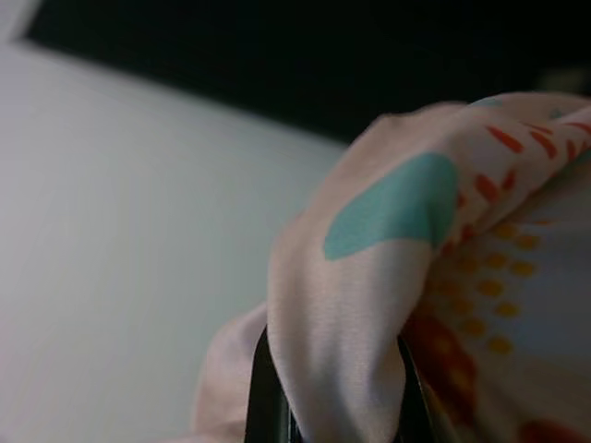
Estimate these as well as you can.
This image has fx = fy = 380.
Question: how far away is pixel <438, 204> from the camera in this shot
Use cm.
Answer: Roughly 6.7 cm.

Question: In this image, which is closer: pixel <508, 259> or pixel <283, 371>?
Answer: Pixel <283, 371>.

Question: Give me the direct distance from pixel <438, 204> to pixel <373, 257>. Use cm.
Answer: Roughly 1.7 cm.

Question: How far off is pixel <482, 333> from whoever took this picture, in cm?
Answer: Roughly 9.5 cm.

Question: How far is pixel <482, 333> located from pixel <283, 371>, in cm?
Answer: Roughly 6.0 cm.

